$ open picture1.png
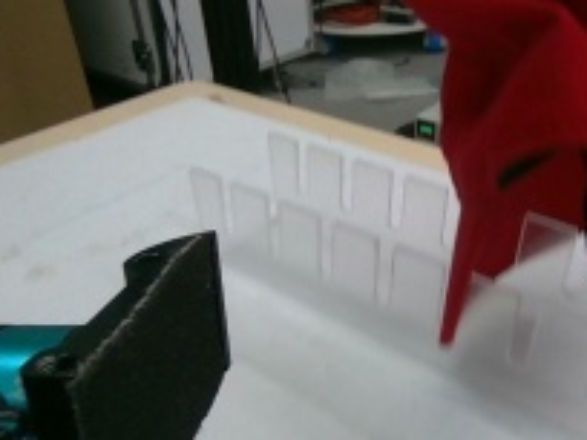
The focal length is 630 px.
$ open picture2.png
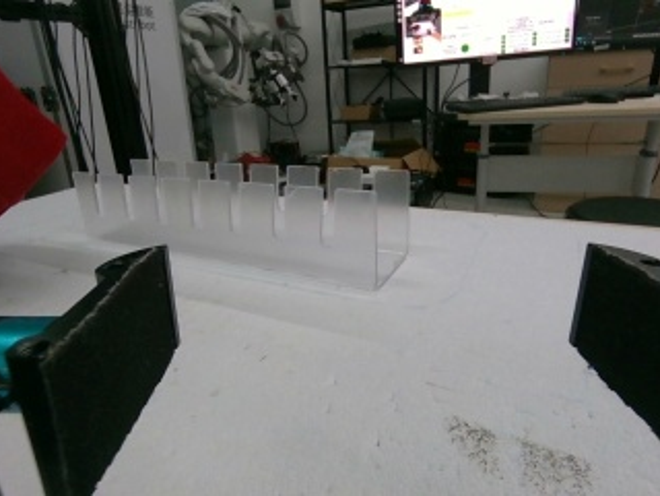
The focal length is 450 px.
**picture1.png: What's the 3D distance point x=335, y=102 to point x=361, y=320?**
2.091 m

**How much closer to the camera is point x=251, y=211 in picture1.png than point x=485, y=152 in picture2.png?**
1.397 m

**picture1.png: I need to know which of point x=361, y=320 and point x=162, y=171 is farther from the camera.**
point x=162, y=171

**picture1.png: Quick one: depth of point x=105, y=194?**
0.522 m

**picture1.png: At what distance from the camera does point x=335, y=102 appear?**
2.368 m

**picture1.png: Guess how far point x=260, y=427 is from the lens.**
0.299 m

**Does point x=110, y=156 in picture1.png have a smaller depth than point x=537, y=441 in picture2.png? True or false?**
false

